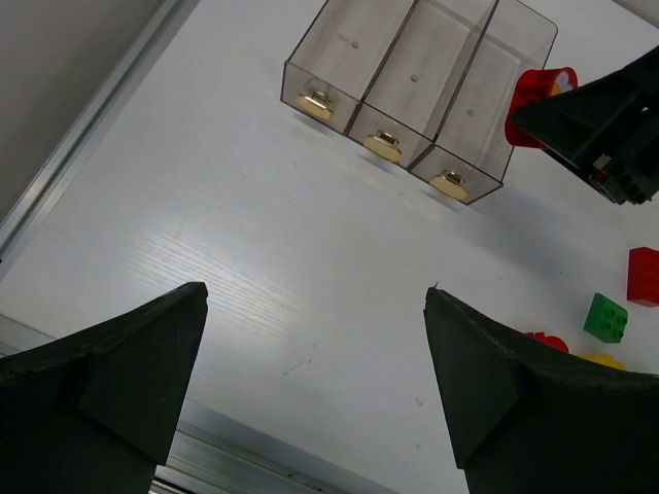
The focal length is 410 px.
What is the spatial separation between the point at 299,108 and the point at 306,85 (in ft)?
0.131

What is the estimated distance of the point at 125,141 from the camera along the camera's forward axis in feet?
1.273

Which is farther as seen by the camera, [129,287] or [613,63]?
[613,63]

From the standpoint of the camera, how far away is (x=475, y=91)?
482 millimetres

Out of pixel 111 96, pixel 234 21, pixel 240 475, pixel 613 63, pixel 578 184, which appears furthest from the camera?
pixel 613 63

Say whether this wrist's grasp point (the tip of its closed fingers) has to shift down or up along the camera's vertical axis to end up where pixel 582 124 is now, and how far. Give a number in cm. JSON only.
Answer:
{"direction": "up", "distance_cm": 10.3}

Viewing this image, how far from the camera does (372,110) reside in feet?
1.239

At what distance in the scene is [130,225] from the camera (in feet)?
1.225

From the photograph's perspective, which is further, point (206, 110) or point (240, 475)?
point (206, 110)

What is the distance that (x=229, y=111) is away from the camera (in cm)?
41.5

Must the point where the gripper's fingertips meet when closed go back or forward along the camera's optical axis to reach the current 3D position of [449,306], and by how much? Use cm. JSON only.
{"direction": "back", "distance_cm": 2.9}

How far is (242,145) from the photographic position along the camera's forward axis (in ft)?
1.347

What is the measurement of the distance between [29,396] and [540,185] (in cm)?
51.5

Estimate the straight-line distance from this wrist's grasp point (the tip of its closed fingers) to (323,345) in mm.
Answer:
248

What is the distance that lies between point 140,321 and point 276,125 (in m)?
0.353

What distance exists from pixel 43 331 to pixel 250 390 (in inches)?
7.25

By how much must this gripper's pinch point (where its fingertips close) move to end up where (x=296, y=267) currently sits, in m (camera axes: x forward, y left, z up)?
(0.247, 0.027, 0.001)

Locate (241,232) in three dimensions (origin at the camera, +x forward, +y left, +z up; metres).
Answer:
(0.392, 0.085, 0.018)

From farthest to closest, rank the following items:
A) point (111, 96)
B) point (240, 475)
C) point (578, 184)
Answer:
1. point (578, 184)
2. point (111, 96)
3. point (240, 475)

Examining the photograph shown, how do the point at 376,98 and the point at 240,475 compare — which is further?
the point at 376,98

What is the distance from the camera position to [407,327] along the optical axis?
0.406m

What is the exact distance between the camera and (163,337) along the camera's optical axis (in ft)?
0.371

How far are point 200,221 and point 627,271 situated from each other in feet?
1.598

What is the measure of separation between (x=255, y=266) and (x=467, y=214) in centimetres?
23.7

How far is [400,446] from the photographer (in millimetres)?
381

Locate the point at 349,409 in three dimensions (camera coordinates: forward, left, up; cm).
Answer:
(37.9, -1.9, -14.9)

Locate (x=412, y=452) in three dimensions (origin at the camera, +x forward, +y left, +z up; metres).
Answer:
(0.383, -0.079, -0.192)
